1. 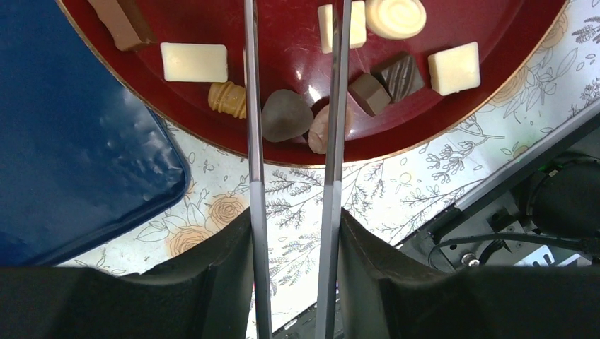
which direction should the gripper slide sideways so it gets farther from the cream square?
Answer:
Right
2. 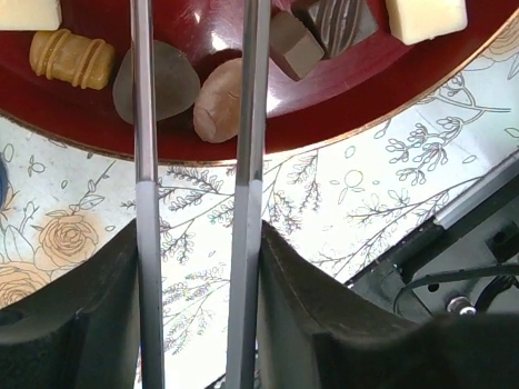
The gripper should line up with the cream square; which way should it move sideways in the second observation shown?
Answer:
Right
